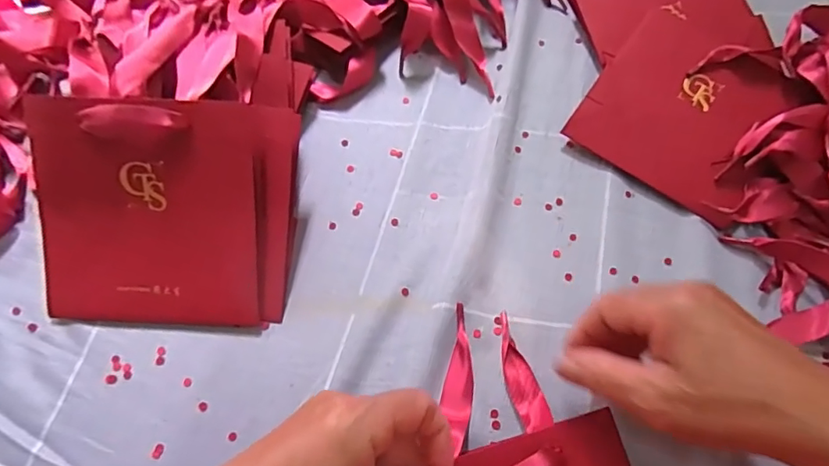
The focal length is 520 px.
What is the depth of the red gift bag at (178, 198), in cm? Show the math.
Endpoints: (38, 212), (293, 212)
Real span: about 16.3 cm
Span in pixels = 293 - 38 = 255 px
Distance = focal length * real span / span in pixels = 520 * 16.3 / 255 = 33.2 cm
